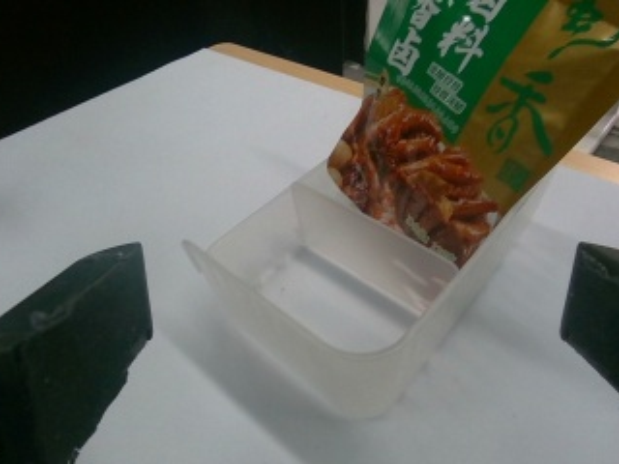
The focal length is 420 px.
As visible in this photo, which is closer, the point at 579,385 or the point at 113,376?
the point at 113,376

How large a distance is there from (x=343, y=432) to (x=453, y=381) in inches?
2.80

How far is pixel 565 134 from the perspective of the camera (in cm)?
18.5

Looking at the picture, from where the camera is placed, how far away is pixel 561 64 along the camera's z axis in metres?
0.182

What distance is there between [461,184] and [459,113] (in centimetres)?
3.9

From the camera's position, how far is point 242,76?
0.556m

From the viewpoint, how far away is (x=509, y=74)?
0.201 m

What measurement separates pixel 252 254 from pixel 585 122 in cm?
20.7

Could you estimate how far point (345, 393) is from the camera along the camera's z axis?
0.703 ft

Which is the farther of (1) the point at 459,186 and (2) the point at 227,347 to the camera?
(2) the point at 227,347

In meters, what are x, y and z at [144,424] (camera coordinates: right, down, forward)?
(-0.097, 0.113, 0.246)

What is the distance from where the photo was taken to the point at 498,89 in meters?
0.208

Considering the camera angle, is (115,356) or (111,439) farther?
(111,439)

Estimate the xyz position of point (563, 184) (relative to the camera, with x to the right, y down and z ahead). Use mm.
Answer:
(217, -40, 352)

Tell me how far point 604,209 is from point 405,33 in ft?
0.711

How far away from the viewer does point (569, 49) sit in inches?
7.02

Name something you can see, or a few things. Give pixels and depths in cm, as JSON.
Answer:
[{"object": "pouch", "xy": [480, 107], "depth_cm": 21.6}, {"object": "container", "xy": [345, 310], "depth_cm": 28.7}]

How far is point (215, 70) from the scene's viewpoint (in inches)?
22.63
